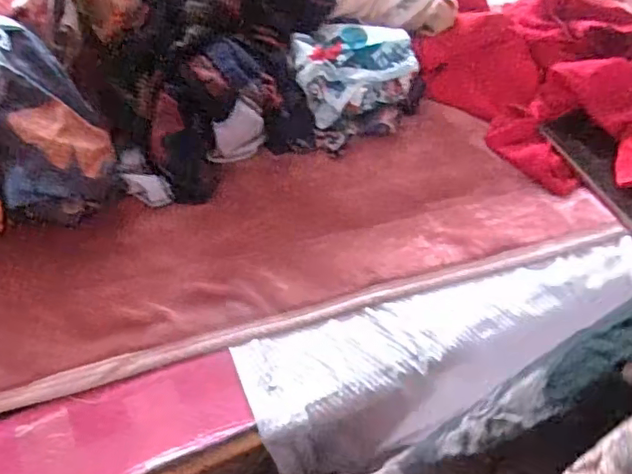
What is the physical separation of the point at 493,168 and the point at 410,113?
12.0cm

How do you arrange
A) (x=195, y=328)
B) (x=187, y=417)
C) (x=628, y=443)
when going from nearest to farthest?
(x=628, y=443)
(x=187, y=417)
(x=195, y=328)

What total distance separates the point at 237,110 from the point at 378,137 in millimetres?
184

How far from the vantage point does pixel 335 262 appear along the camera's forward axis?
59.5 cm

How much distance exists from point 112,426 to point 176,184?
247 mm

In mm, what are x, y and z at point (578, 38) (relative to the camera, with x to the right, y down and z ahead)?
(339, -258, 784)

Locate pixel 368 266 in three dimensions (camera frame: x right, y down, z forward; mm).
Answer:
(52, 30, 592)

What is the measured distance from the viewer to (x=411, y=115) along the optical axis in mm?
726

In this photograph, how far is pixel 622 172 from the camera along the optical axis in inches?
27.55

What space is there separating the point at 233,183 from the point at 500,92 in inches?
14.20

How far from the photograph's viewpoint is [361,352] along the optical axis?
53.6 cm

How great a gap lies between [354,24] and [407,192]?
0.232 meters

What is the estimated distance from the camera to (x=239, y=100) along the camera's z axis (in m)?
0.596

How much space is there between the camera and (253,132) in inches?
24.58

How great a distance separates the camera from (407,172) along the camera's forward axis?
67.7 centimetres

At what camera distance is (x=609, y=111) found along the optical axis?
0.734 m

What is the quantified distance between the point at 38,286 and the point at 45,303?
0.018 meters

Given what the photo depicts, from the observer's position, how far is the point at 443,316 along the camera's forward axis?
578 millimetres

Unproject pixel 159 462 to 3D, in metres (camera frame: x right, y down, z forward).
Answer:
(-0.124, 0.178, 0.453)

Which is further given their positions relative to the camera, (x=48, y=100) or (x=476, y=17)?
(x=476, y=17)

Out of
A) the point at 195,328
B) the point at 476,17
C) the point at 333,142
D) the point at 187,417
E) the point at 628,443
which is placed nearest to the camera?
the point at 628,443

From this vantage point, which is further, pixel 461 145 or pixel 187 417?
pixel 461 145

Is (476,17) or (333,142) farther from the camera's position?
(476,17)
